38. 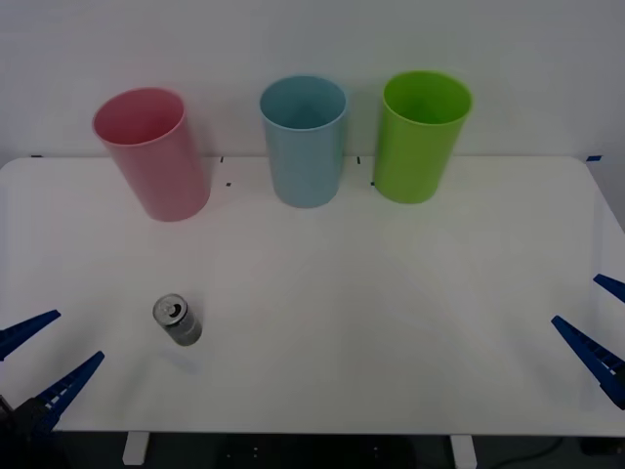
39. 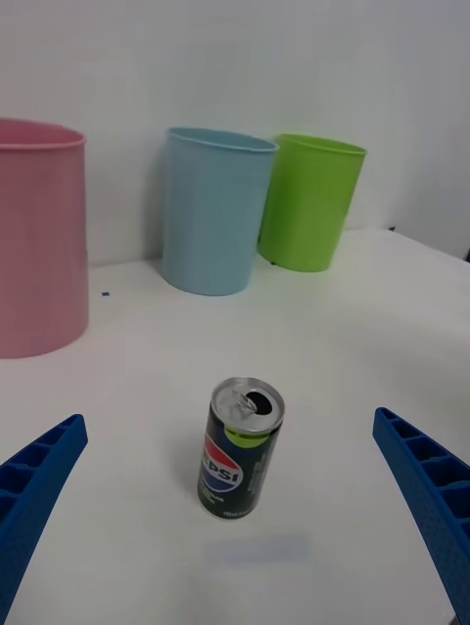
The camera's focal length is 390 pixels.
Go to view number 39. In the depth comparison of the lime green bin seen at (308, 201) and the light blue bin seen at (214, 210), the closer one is the light blue bin.
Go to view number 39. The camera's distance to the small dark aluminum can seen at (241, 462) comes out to 10 in.
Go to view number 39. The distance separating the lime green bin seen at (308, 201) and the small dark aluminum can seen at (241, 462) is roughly 21 in.
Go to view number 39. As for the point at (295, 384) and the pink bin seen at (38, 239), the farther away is the point at (295, 384).
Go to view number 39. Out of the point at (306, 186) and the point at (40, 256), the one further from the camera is the point at (306, 186).
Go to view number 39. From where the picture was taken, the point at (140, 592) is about 10 in away.
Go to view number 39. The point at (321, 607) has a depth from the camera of 10 in.
